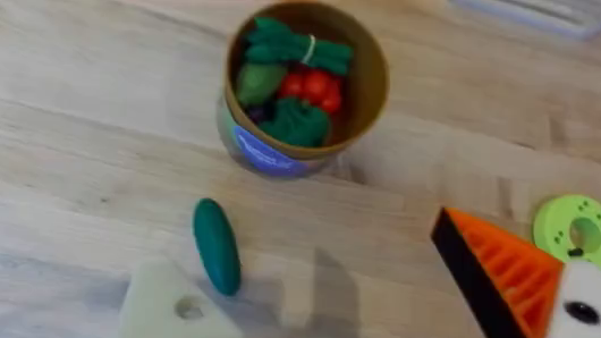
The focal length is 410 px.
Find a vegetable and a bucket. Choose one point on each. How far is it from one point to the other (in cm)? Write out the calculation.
Vegetable: pixel (261, 76), depth ~ 34.3 cm
Bucket: pixel (276, 158), depth ~ 34.6 cm
Difference in the image plane ~ 6.9 cm
Depth difference = 34.6 - 34.3 = 0.3 cm
Straight-line distance = sqrt(difference in the image plane**2 + depth difference**2) = sqrt(6.9**2 + 0.3**2) = 6.9 cm
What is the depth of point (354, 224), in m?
0.412
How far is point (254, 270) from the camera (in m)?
0.388
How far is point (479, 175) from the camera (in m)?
0.444
